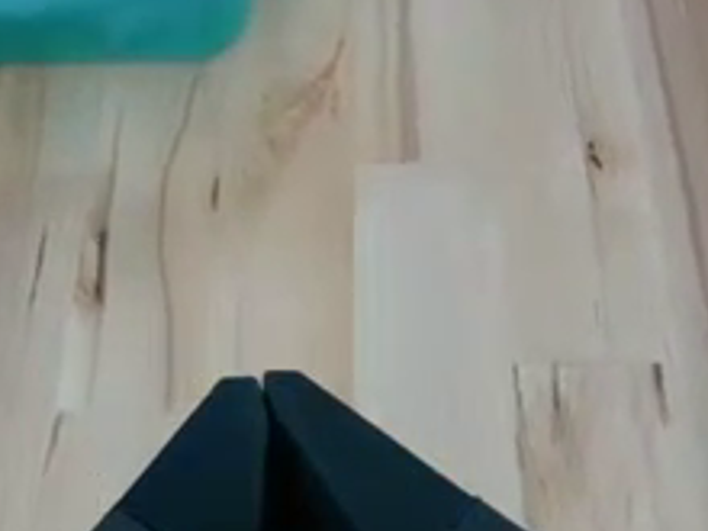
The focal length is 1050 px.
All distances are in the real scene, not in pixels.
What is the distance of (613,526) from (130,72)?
21.4cm

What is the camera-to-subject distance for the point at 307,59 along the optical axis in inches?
14.29

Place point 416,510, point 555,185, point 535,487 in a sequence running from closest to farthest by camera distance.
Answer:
point 416,510
point 535,487
point 555,185

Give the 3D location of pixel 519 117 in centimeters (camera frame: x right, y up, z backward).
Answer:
(5.0, 4.7, -34.5)

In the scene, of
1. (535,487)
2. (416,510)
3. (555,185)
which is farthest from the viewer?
(555,185)

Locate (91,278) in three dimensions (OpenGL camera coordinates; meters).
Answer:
(-0.083, -0.004, -0.321)

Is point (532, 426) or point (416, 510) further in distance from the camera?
point (532, 426)

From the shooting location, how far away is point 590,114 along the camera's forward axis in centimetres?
34.4

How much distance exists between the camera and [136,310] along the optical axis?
1.033 ft

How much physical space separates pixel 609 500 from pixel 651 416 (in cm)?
2.6

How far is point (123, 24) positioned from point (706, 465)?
22.2 cm

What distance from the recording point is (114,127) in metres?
0.352

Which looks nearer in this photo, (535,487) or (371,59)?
(535,487)

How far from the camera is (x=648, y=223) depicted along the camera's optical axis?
0.323 metres

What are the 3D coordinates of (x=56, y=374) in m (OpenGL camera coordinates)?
(-0.090, -0.033, -0.304)

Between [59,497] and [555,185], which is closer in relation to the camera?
[59,497]

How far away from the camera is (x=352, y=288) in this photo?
0.316 metres

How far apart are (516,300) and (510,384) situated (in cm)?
2.6

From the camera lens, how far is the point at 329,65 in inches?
14.20

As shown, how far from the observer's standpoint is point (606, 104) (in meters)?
0.346

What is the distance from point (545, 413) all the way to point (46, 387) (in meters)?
0.142

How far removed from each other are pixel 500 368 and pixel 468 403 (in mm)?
14

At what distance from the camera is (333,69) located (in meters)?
0.360
